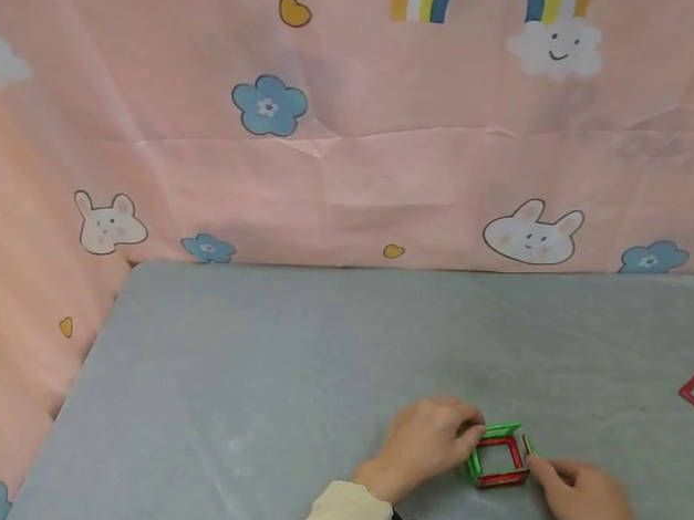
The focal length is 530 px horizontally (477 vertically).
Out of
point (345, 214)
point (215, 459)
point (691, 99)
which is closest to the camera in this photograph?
point (691, 99)

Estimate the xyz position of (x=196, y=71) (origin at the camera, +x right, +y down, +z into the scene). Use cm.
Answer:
(-16.4, -22.8, 62.1)

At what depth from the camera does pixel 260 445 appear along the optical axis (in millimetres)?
634

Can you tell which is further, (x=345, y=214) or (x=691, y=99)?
(x=345, y=214)

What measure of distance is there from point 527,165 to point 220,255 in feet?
1.513

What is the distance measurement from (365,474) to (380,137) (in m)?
0.410

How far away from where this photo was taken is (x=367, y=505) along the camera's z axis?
442mm

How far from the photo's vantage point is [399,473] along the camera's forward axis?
0.473 metres

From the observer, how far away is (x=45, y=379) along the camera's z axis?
2.251 feet

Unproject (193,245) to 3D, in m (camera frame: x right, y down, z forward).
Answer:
(-0.227, -0.022, 0.815)

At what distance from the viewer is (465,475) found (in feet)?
1.898

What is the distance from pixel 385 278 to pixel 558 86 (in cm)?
35.8

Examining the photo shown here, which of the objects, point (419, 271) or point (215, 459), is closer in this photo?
point (215, 459)

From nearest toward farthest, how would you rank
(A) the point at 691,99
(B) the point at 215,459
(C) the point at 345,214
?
(A) the point at 691,99 < (B) the point at 215,459 < (C) the point at 345,214

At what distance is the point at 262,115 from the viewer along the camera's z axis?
2.120ft

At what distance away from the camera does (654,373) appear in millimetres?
630

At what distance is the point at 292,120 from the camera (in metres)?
0.645

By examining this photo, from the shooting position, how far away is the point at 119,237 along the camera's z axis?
838mm

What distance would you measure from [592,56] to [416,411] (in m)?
0.428

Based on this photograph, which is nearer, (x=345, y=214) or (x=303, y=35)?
(x=303, y=35)

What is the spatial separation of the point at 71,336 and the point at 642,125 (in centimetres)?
76.9

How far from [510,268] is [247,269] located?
15.54 inches

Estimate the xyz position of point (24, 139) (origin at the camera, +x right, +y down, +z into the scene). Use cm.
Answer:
(-37.6, -15.4, 66.3)
